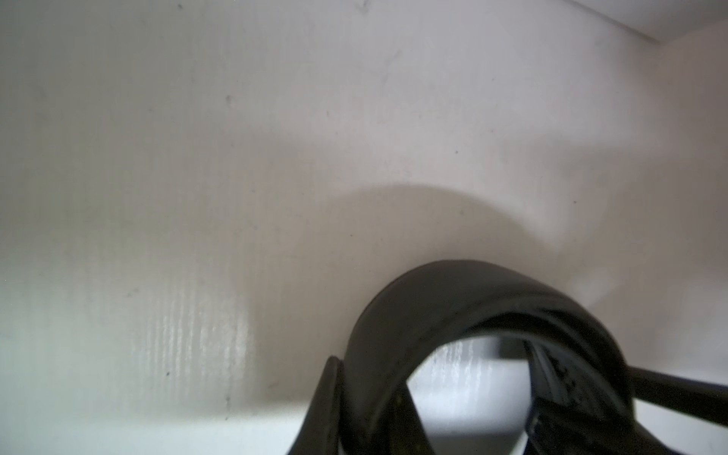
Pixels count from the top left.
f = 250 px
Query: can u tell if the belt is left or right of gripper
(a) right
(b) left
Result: (a) right
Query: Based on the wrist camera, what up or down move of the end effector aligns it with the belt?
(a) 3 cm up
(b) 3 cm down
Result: (b) 3 cm down
